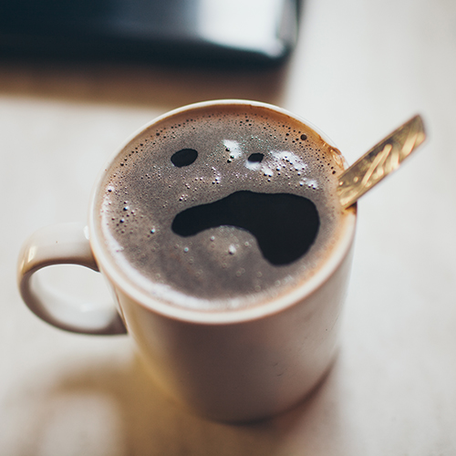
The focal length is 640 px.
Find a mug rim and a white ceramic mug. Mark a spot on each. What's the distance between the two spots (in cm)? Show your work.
Mug rim: at (214, 315), depth ≈ 18.6 cm
White ceramic mug: at (196, 338), depth ≈ 19.0 cm
Difference across the image ≈ 0.9 cm
Depth difference = 19.0 − 18.6 = 0.4 cm
Straight-line distance = √(difference across the image² + depth difference²) = √(0.9² + 0.4²) = 1.0 cm
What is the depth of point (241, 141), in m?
0.23
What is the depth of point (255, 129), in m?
0.23
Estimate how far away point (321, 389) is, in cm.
25.0
